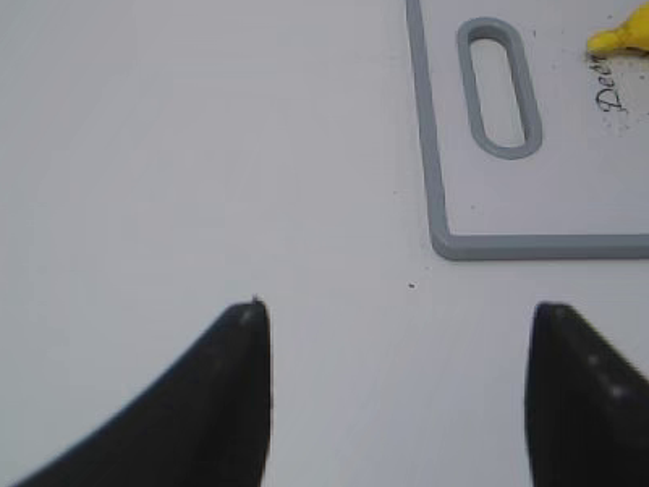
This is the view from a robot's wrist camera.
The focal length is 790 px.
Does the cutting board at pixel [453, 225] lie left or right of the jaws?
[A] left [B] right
[B] right
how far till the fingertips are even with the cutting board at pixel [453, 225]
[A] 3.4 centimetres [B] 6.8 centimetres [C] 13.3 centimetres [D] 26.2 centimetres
[D] 26.2 centimetres
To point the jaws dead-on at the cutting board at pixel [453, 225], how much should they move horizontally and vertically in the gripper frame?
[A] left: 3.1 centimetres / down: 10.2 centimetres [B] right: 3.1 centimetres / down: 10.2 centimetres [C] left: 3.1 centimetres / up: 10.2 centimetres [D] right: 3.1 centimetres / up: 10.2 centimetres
[B] right: 3.1 centimetres / down: 10.2 centimetres
